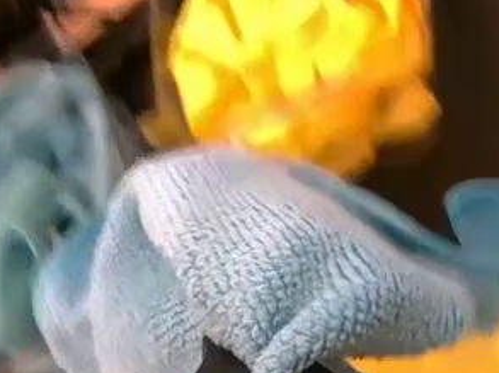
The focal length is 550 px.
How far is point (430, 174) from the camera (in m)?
0.342
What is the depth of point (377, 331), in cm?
9.0
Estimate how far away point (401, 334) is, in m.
0.092
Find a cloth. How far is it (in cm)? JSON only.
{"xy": [298, 38], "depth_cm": 31.4}
